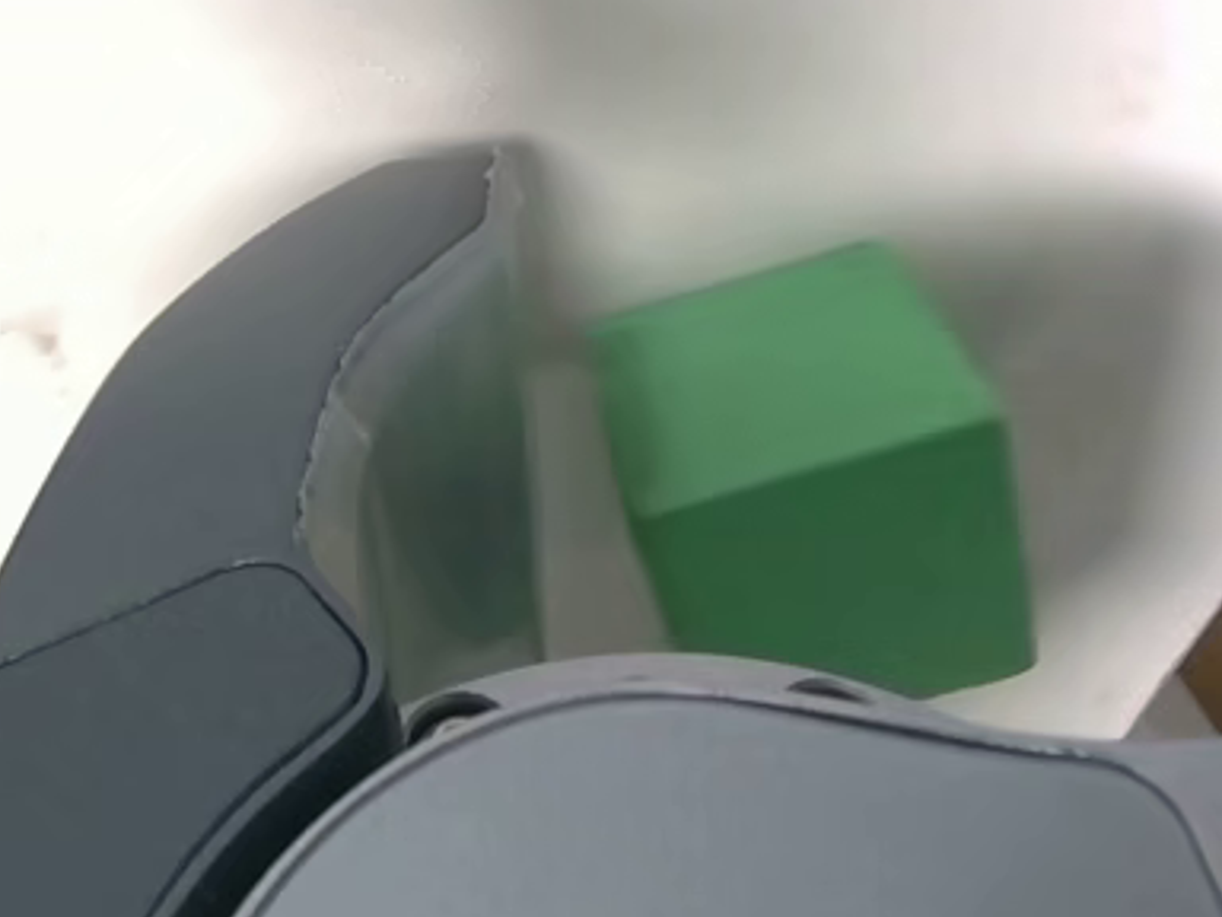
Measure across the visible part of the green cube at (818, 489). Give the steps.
Real span ≈ 3.9 cm
Endpoints: (636, 535), (1003, 443)
Span in the image = √((1003 - 636)² + (535 - 443)²) = 378 px
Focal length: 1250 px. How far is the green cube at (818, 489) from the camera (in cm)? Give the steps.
Distance = focal length · real span / span in the image = 1250 · 3.9 / 378 = 12.9 cm
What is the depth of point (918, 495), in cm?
12.9
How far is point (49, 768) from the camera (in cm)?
6.6
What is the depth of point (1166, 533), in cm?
18.5
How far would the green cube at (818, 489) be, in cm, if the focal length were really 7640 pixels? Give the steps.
Distance = focal length · real span / span in the image = 7640 · 3.9 / 378 = 78.8 cm
